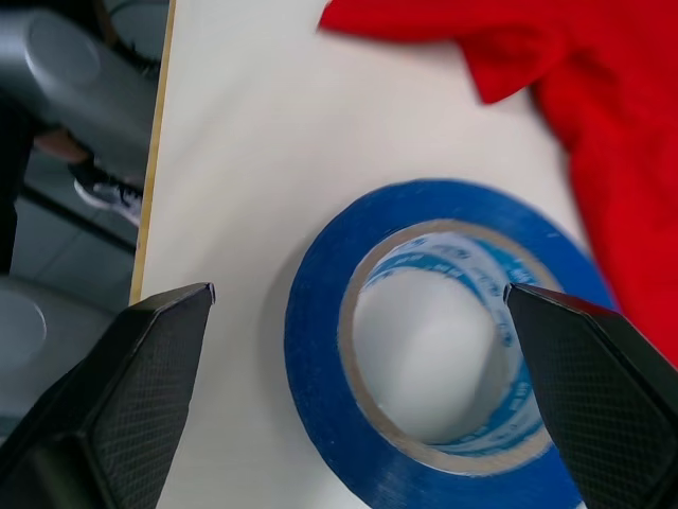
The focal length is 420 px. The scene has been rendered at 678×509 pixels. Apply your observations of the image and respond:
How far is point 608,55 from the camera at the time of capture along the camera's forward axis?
230 mm

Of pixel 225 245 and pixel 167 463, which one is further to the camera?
pixel 225 245

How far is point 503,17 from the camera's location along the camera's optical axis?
0.216m

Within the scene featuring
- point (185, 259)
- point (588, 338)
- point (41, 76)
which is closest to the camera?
point (588, 338)

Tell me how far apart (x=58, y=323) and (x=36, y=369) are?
0.035 m

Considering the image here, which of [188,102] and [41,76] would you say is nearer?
[188,102]

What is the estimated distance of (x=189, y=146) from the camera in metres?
0.187

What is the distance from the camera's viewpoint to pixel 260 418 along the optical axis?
0.141 meters

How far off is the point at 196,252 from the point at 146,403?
10.9 centimetres

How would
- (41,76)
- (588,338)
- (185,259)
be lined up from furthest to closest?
(41,76)
(185,259)
(588,338)

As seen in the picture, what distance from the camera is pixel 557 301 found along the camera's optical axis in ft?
0.267

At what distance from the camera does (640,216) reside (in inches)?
8.19

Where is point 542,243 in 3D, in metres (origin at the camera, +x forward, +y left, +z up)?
(0.160, -0.079, 0.005)

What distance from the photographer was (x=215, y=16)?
221 mm

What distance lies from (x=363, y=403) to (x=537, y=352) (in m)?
0.054

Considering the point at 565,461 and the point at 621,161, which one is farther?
the point at 621,161

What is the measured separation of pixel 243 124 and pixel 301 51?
55mm

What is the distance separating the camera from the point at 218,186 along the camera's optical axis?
0.183 m

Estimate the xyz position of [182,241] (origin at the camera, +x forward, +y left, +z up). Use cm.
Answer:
(17.1, 6.3, 0.6)

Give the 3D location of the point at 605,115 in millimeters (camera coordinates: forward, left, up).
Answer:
(223, -145, 77)

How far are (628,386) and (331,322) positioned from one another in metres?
0.085

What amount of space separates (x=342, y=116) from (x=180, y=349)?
151mm

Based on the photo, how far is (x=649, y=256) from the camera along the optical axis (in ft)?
0.661
